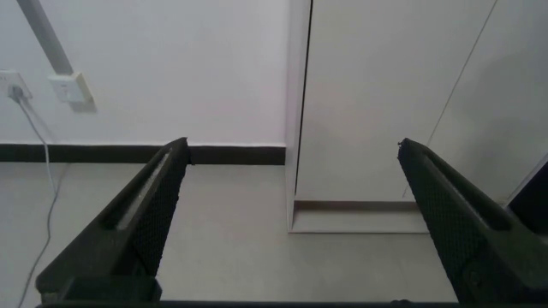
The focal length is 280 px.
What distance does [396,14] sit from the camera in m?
0.349

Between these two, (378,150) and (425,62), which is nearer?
(425,62)

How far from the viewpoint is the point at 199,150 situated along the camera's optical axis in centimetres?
78.6

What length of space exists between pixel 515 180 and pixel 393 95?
0.356 meters

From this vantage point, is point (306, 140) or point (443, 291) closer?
point (306, 140)

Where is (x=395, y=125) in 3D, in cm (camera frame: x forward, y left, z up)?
(46.1, -20.5, 5.5)

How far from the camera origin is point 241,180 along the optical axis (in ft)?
2.549

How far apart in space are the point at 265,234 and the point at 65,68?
0.605m

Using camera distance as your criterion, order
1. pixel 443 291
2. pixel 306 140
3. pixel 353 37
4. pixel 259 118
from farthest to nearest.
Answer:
pixel 259 118, pixel 443 291, pixel 306 140, pixel 353 37

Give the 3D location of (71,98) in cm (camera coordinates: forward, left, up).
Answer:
(67.5, 48.6, 14.5)

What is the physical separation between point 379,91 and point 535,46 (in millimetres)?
212

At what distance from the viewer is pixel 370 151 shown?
49.6cm

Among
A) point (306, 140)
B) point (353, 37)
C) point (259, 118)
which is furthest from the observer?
point (259, 118)

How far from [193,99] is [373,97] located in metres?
0.451

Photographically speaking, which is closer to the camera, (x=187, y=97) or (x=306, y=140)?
(x=306, y=140)

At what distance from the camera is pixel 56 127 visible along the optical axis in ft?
2.451

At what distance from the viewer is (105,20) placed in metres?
0.584

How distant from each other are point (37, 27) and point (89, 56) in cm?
10.1

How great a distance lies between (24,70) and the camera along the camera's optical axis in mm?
650

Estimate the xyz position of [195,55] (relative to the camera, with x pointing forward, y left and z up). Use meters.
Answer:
(0.632, 0.171, 0.234)

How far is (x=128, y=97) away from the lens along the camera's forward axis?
0.693m

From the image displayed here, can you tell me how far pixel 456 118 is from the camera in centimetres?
45.1

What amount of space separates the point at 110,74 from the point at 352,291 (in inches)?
28.84
